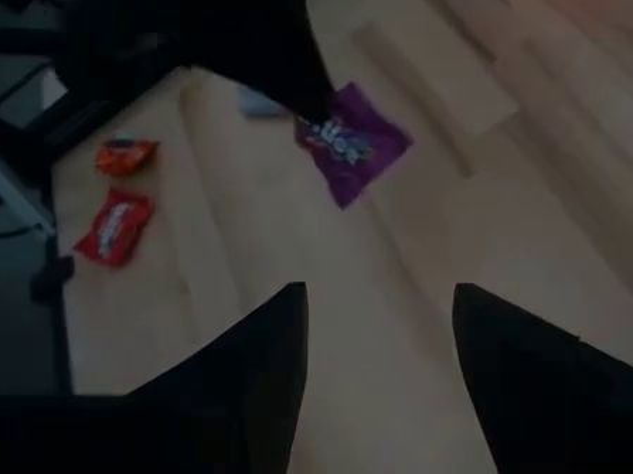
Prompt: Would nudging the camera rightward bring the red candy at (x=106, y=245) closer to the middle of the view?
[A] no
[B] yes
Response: [A]

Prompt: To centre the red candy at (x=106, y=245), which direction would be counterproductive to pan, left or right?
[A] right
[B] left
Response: [A]

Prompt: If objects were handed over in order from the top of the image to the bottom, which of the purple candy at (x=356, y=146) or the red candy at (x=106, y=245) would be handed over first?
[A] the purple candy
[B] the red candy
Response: [A]

